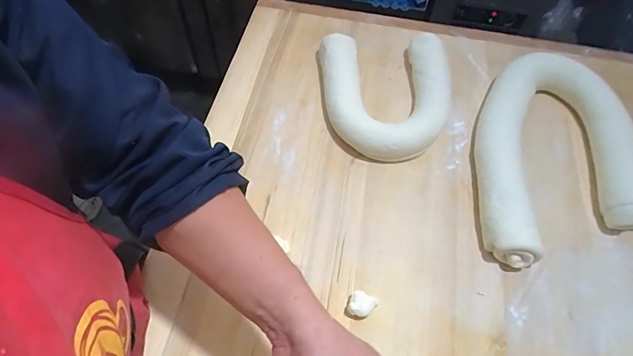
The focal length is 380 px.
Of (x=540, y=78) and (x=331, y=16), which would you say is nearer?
(x=540, y=78)

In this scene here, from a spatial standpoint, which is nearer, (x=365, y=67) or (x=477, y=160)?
(x=477, y=160)

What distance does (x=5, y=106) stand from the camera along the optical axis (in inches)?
7.08

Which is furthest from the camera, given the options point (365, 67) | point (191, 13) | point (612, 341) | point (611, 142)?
point (191, 13)

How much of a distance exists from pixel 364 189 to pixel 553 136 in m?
0.307

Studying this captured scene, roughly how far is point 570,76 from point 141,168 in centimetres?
61.1

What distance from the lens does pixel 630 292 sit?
0.482 metres

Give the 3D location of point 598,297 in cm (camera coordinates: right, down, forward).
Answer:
(35.5, 15.0, 48.0)

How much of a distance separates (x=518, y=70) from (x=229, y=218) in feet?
1.806

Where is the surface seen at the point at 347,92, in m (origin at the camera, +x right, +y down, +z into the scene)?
(0.049, -0.138, 0.610)

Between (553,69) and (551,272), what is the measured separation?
0.315 m

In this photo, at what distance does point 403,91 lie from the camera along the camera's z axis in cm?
64.4

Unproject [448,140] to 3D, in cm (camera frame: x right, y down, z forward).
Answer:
(20.9, -5.9, 60.1)

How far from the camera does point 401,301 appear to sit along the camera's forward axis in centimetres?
46.5

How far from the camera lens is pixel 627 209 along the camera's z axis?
49.8 centimetres

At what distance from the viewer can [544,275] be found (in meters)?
0.489

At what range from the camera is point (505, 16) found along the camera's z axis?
1.095 m

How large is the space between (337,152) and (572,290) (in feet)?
1.176

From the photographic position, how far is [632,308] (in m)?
0.471

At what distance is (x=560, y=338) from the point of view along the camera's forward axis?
17.80 inches

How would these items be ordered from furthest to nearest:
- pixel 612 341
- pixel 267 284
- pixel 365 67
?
pixel 365 67 > pixel 612 341 > pixel 267 284

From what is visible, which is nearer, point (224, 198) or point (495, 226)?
point (224, 198)

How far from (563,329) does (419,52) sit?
1.524 feet
